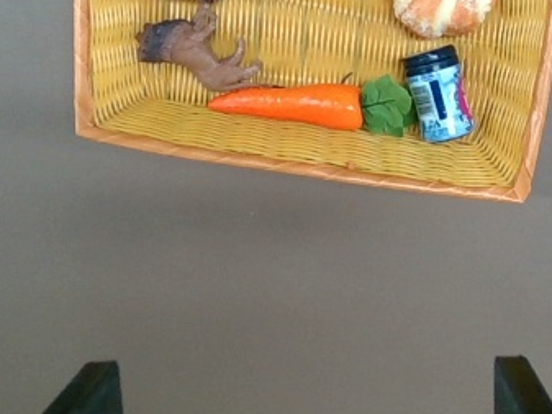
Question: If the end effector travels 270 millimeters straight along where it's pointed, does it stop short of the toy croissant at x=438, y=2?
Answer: yes

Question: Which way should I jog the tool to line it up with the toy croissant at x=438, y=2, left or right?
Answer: right

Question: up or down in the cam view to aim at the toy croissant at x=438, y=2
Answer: up

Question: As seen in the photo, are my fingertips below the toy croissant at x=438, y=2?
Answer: yes

